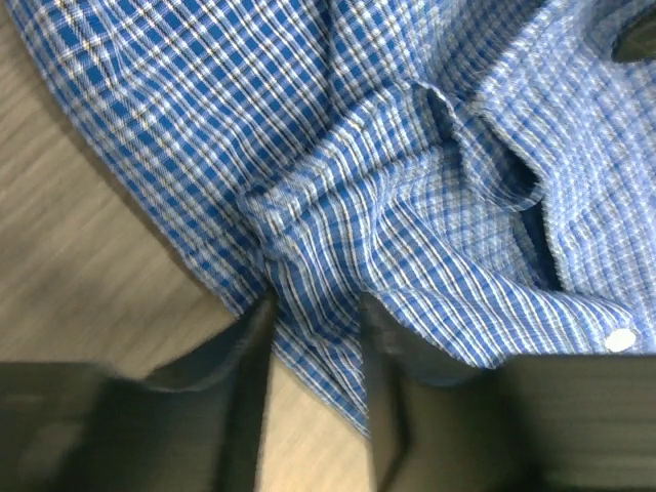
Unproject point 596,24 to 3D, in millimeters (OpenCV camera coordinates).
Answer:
(106, -89, 158)

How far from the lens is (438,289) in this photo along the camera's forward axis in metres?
0.146

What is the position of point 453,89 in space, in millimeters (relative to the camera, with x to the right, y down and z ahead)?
(46, -58, 147)

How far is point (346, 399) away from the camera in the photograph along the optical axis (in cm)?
16.1

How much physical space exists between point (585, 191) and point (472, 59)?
0.238 feet

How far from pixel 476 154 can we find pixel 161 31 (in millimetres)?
108

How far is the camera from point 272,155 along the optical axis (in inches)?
5.16

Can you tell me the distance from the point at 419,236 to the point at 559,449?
0.113 meters

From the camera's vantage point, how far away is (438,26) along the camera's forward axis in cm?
14.5

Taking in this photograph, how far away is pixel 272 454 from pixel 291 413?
1.8 cm

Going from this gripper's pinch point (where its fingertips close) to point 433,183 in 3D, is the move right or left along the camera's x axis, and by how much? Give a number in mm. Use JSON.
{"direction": "right", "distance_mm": 42}

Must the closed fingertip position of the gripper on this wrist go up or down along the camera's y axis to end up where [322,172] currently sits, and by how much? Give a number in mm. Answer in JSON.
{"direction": "up", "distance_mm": 41}

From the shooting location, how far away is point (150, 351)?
0.136m

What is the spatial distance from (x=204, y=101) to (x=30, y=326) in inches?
3.31

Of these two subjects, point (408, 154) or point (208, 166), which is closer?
point (208, 166)

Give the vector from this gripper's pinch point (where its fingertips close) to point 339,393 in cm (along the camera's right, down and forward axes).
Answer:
(0.8, 3.9, 1.0)

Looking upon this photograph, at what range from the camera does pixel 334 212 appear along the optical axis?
0.413 ft

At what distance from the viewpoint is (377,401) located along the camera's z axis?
4.07 inches

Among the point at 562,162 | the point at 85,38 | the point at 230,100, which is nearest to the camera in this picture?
the point at 85,38

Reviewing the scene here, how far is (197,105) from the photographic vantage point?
119mm

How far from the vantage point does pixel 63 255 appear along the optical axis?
0.119m

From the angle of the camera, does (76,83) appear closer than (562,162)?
Yes

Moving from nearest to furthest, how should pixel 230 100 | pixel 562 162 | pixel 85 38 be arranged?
pixel 85 38 < pixel 230 100 < pixel 562 162

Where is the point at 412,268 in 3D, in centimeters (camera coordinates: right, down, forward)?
(3.0, 0.7, 14.3)

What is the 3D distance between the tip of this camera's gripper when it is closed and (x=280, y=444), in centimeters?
7.0

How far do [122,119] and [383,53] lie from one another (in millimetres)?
84

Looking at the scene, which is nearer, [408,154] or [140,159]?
[140,159]
